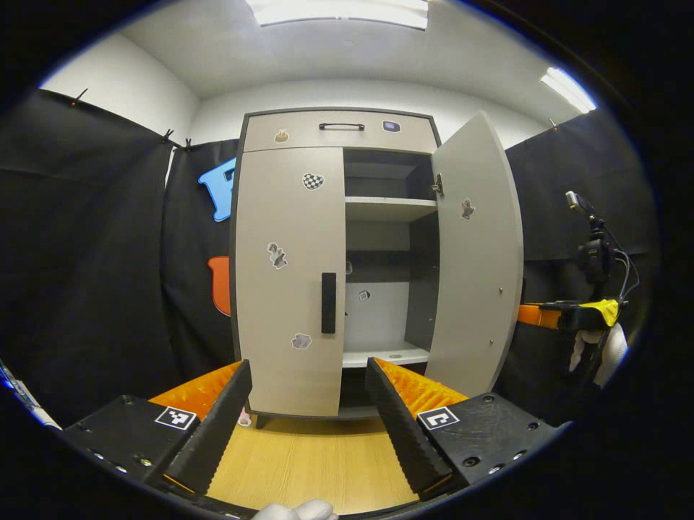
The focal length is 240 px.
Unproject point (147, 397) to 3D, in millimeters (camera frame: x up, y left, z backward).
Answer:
(-715, 859, -552)

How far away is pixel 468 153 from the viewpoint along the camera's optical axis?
35.2 cm

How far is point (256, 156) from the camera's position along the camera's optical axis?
46.6 cm

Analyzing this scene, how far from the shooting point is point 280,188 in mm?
471

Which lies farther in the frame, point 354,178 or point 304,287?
point 354,178

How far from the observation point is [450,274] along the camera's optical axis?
47.0 cm

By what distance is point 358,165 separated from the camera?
2.014 ft

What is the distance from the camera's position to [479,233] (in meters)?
0.36

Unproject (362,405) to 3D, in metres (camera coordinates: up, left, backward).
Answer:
(-0.452, -0.059, -0.520)

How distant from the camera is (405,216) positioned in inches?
26.17

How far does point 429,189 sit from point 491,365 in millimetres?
466

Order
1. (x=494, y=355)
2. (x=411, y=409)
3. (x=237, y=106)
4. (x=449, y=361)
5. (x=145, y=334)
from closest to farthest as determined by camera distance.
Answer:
(x=411, y=409) → (x=494, y=355) → (x=449, y=361) → (x=145, y=334) → (x=237, y=106)

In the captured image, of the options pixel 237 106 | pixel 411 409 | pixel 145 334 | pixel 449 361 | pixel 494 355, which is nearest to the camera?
pixel 411 409

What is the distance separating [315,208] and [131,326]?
3.004 feet

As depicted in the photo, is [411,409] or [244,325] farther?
[244,325]

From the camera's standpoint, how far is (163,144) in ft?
2.38

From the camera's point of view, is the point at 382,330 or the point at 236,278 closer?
the point at 236,278

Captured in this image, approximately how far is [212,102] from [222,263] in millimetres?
1621

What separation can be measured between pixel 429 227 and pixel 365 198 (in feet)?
0.72

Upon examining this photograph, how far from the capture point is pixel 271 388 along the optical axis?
46.8cm

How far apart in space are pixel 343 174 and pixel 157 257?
2.953 feet

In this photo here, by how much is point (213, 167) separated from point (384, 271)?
3.019 ft

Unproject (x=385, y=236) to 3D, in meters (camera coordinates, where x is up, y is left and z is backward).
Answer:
(0.089, -0.131, -0.766)
